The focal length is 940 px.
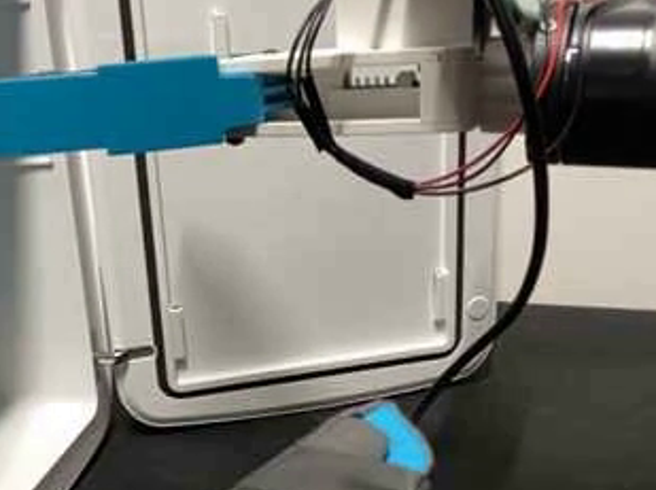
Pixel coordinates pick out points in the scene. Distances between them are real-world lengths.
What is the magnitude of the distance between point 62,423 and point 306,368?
0.520 ft

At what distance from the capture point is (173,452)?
55.9cm

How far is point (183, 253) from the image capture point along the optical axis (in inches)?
22.05

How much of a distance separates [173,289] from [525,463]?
0.228 metres

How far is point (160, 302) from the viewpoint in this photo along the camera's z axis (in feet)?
1.833

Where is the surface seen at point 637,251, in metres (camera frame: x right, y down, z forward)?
(0.236, 0.007, 0.761)

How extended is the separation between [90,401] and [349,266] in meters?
0.183

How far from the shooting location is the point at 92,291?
0.543 m

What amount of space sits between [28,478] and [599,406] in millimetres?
356

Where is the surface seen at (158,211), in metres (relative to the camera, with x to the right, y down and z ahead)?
(-0.098, -0.020, 0.546)

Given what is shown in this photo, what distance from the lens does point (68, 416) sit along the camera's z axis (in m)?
0.541

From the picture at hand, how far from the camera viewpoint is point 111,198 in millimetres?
532

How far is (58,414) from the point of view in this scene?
0.543 meters

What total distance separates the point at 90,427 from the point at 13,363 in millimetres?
61

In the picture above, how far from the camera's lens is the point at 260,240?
1.896ft

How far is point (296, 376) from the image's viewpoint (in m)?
0.599

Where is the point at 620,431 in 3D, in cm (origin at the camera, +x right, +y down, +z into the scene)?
(17.3, 11.2, 57.7)

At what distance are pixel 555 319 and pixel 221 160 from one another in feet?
1.102
